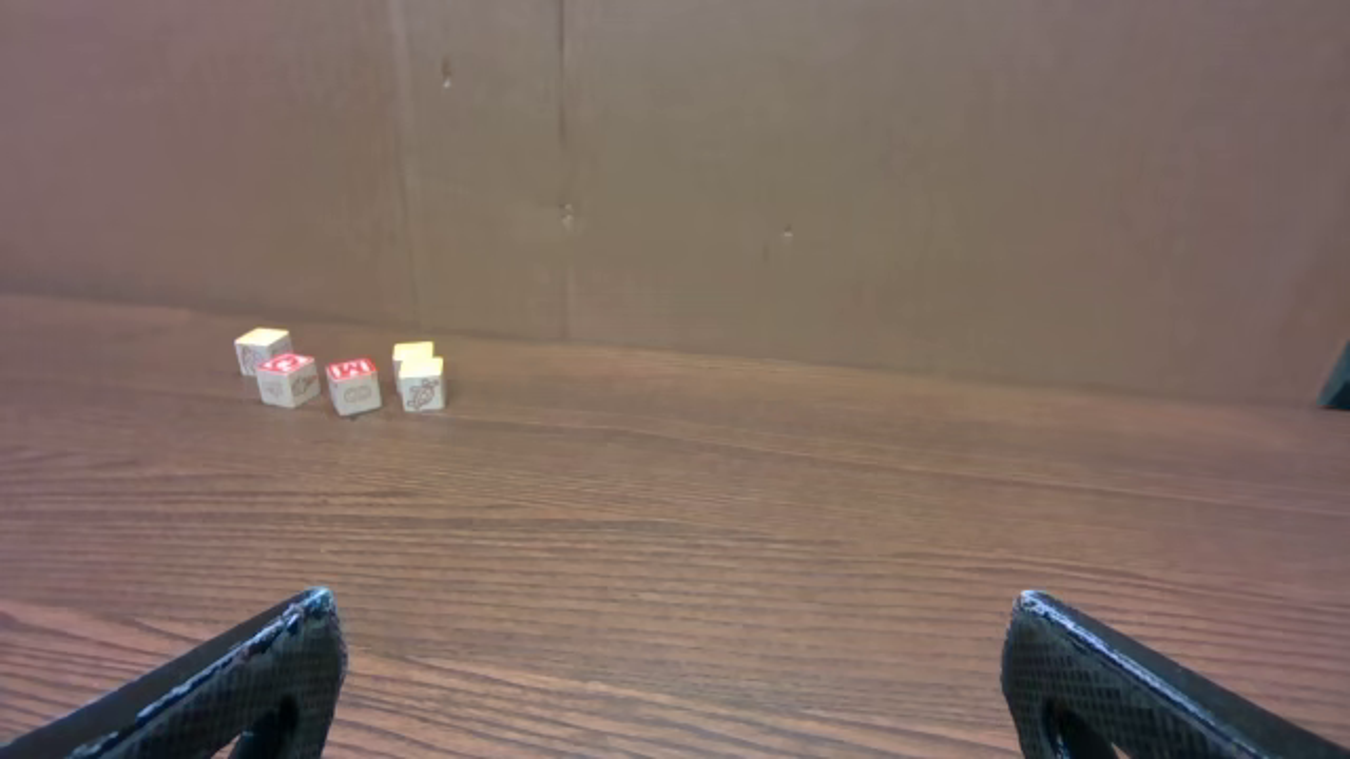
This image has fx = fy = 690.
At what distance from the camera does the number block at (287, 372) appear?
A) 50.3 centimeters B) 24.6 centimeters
A

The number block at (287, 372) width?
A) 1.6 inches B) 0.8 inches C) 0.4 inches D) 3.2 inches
A

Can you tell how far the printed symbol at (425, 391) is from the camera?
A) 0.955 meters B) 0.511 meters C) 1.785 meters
B

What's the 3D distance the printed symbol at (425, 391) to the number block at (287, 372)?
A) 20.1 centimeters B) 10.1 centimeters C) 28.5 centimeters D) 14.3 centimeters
B

